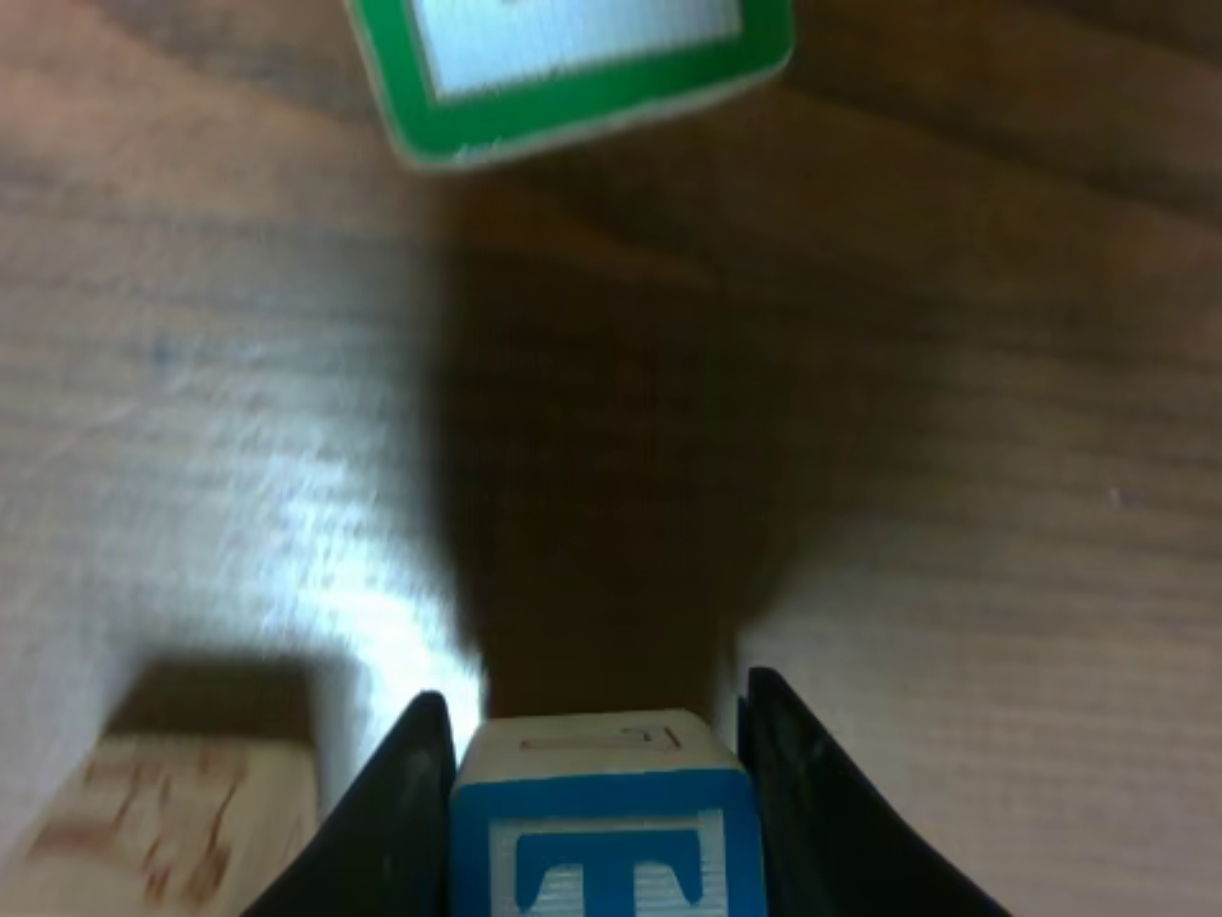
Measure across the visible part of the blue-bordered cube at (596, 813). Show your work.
Real size ≈ 2.8 cm
Endpoints: (451, 813), (754, 813)
Size in the image = 754 − 451 = 303 px
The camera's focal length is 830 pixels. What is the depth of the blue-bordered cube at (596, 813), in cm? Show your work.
Depth = focal length × real size / size in the image = 830 × 2.8 / 303 = 7.7 cm
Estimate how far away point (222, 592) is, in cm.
10.5
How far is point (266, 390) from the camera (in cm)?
9.7
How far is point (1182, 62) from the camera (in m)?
0.09
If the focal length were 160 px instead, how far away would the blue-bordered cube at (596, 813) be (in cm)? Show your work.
Depth = focal length × real size / size in the image = 160 × 2.8 / 303 = 1.5 cm
